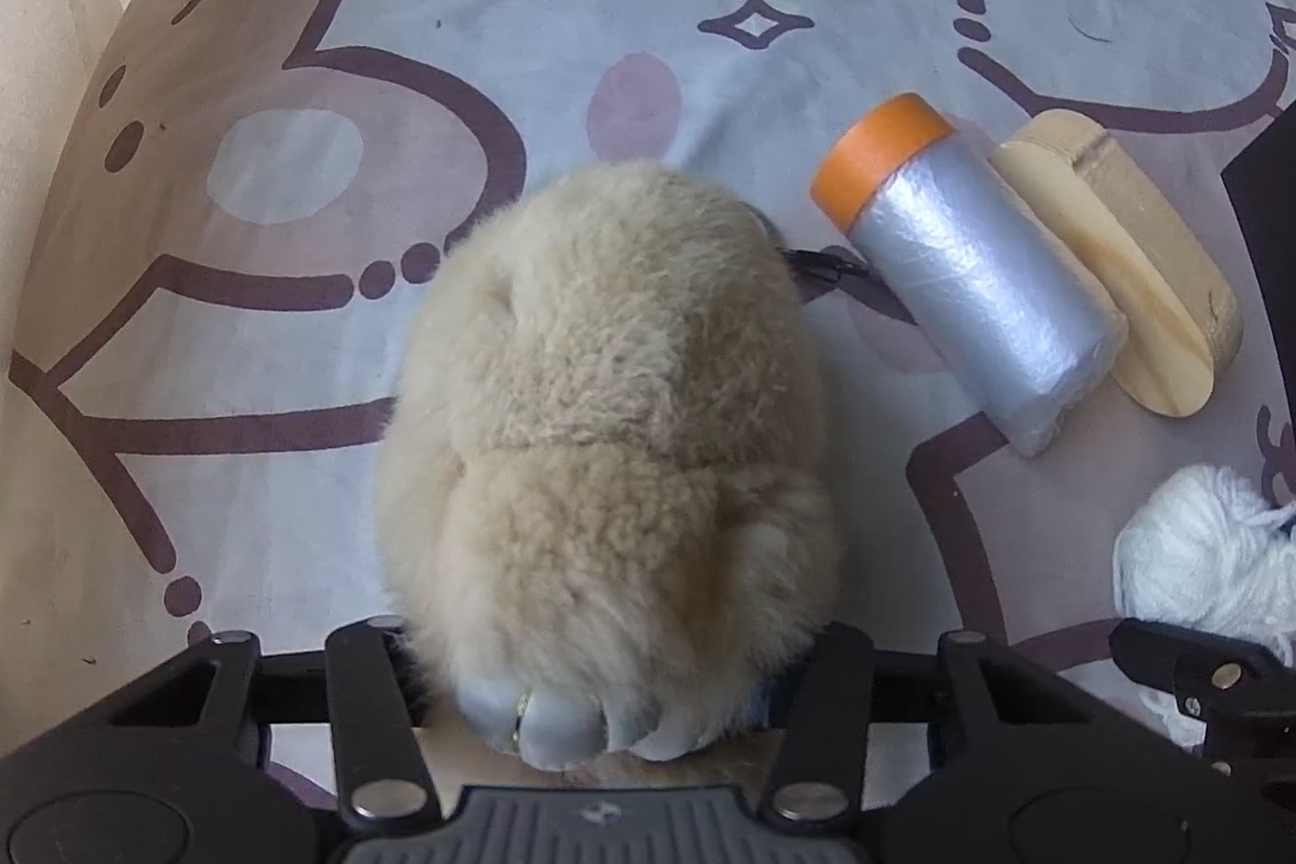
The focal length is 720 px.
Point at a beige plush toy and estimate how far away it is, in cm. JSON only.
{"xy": [609, 532], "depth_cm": 8.9}
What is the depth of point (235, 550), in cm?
19.0
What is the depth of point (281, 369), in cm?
20.0
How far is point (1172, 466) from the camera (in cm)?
16.7
